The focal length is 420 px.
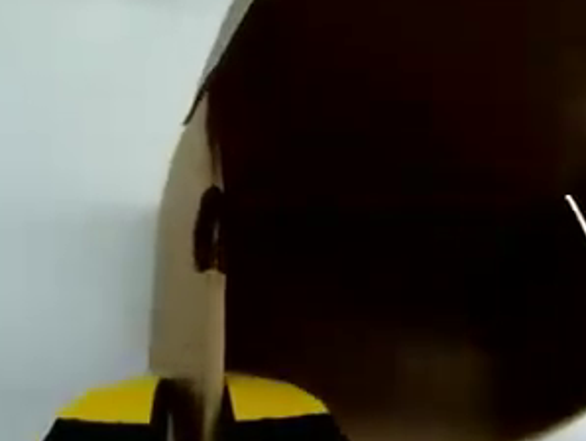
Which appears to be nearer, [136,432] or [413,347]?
[136,432]

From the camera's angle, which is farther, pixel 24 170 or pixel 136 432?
pixel 24 170

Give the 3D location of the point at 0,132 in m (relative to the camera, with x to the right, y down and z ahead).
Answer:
(-0.166, -0.050, 0.193)

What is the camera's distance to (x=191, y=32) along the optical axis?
341mm

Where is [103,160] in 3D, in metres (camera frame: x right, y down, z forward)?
(-0.107, -0.034, 0.218)

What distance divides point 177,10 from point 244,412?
0.378 m

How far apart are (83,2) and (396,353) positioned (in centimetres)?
37.3

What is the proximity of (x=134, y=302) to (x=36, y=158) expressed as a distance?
10.1 cm

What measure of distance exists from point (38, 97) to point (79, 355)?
0.170 metres

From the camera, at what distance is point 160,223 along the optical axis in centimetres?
20.0

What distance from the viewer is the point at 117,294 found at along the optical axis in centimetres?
17.8

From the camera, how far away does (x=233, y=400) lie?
9.5cm

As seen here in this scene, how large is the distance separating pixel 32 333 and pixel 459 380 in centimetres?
23.4

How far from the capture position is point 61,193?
19.3cm

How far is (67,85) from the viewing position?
0.781ft

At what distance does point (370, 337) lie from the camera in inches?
8.62

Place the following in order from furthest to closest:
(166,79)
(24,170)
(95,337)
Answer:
(166,79) → (24,170) → (95,337)

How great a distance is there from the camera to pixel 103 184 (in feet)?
0.684

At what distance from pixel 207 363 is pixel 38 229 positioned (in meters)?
0.131

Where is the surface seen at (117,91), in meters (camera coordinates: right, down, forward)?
(-0.117, -0.088, 0.255)

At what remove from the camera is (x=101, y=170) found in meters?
0.213

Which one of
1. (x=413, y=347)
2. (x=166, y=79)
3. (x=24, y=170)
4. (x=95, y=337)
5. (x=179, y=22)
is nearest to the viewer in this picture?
(x=95, y=337)

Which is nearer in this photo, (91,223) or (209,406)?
(209,406)
